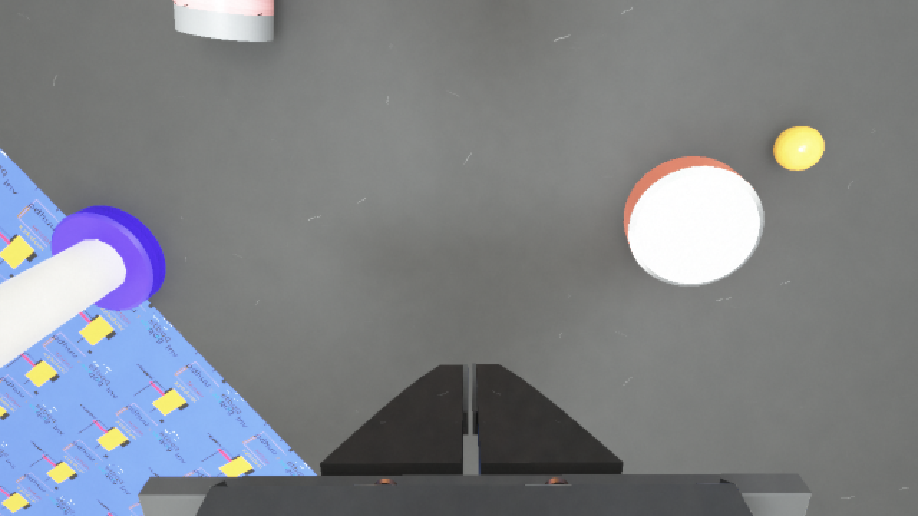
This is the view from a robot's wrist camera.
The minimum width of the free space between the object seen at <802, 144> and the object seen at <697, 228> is 22 mm.
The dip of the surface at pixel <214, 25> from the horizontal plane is 16°.
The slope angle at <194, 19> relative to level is 9°.
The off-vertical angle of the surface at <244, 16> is 40°.
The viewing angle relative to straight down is 25°.
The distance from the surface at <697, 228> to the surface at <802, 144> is 78 mm.
